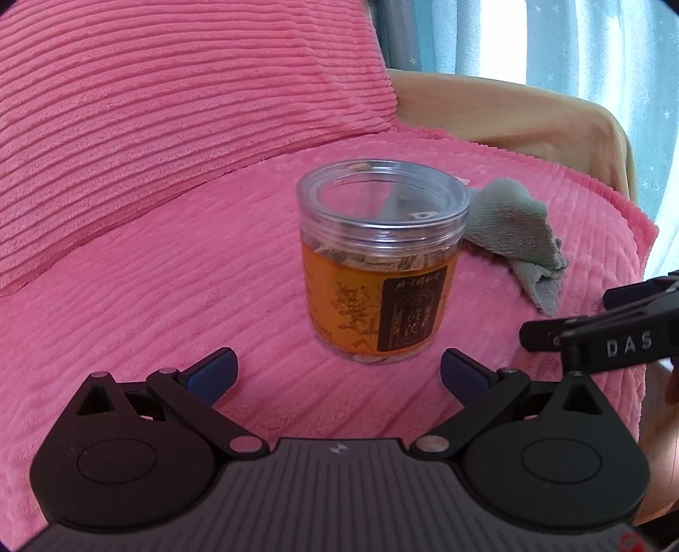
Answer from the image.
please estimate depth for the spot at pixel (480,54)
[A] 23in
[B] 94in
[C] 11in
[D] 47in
[A] 23in
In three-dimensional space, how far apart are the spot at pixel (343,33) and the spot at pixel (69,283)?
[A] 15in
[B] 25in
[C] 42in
[B] 25in
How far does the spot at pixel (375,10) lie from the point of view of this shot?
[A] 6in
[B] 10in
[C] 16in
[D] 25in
[D] 25in
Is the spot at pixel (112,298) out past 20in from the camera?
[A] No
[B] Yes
[A] No
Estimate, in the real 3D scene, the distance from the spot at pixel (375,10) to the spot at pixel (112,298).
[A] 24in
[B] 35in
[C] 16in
[B] 35in
